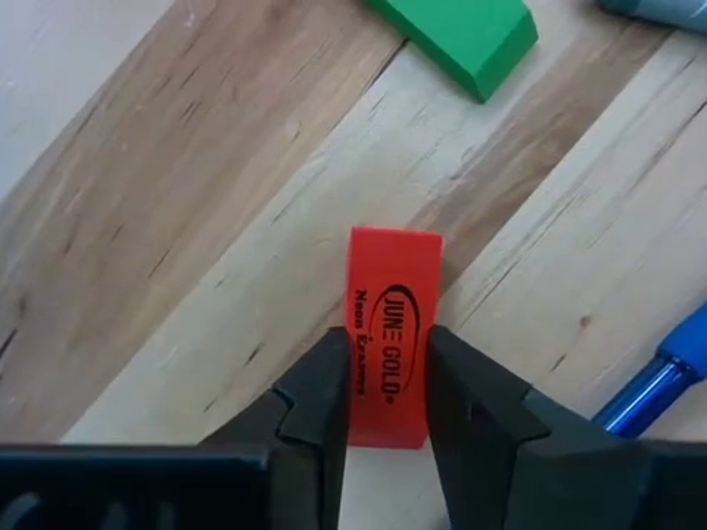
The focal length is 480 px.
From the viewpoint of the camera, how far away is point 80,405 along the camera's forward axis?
0.100m

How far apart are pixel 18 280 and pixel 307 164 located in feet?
0.213

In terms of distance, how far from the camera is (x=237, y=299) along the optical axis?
101 millimetres

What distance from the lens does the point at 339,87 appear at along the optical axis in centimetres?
9.8

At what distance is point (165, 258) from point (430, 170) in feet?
0.192

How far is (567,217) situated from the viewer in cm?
10.3

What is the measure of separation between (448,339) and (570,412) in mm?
33

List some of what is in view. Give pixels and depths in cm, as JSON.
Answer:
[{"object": "red eraser", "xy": [392, 295], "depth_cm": 9.6}, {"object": "green eraser", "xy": [464, 34], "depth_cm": 9.5}]

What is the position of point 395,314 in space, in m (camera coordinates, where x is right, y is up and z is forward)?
(0.008, -0.010, 0.097)

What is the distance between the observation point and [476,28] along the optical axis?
0.095m

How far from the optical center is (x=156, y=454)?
0.035m

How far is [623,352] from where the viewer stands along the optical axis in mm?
107

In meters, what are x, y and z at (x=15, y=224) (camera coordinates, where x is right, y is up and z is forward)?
(-0.070, 0.008, 0.097)

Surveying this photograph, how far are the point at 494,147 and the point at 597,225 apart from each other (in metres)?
0.029

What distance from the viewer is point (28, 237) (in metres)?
0.097
